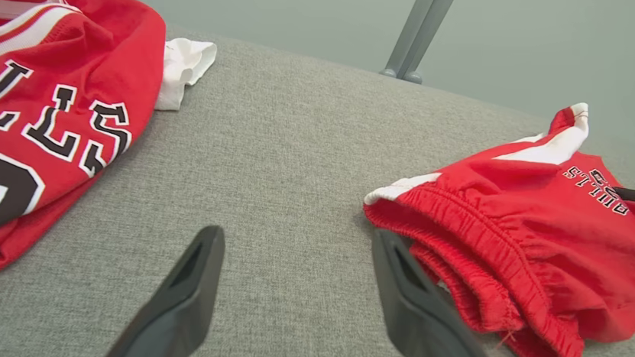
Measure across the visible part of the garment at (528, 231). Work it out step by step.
True span ~ 12.3 cm
Edges: (473, 156), (611, 341)
Span in the image = sqrt((611 - 473)**2 + (341 - 156)**2) = 231 px
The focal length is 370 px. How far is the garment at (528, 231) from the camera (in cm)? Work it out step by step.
Depth = focal length * true span / span in the image = 370 * 12.3 / 231 = 19.7 cm
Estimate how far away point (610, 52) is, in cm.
67.2
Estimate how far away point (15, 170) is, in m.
0.163
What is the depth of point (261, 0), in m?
0.597
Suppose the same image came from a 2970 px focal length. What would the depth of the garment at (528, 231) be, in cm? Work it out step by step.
Depth = focal length * true span / span in the image = 2970 * 12.3 / 231 = 158.1 cm
